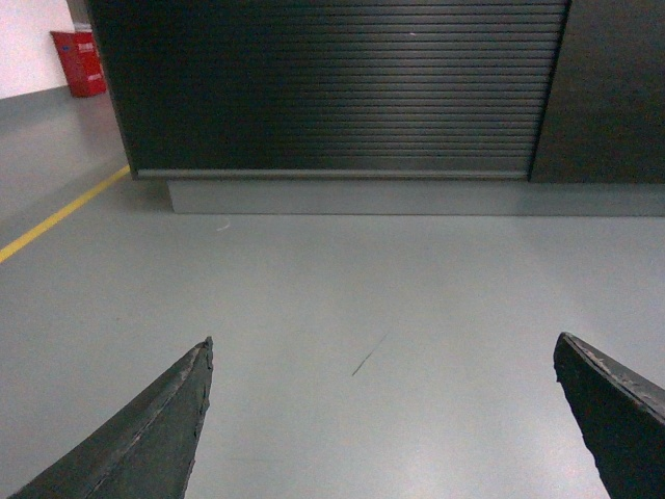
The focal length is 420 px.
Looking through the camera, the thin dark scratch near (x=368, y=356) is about 0.95 metres away.
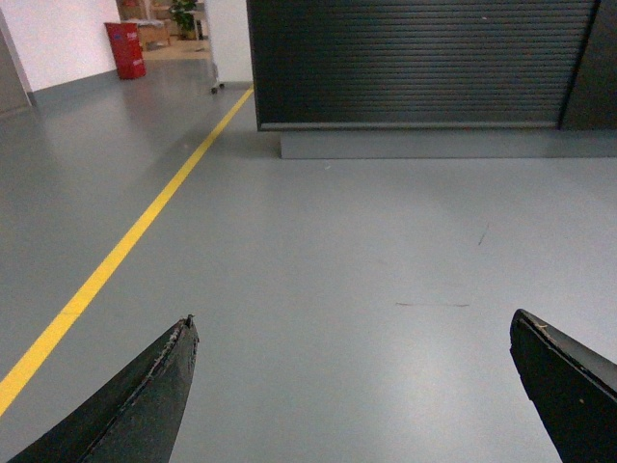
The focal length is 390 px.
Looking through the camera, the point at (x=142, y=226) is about 1.40 metres away.
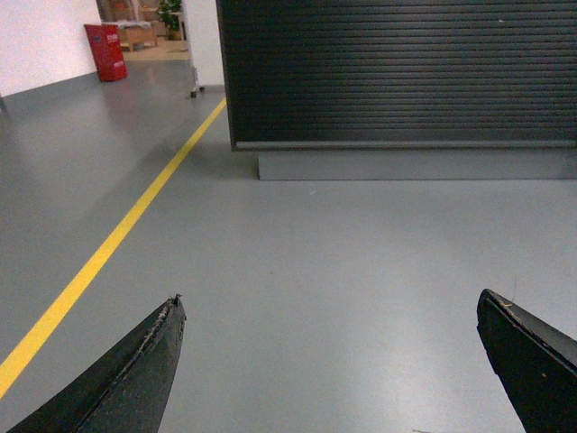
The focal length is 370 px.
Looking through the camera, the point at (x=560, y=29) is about 1.17 metres away.
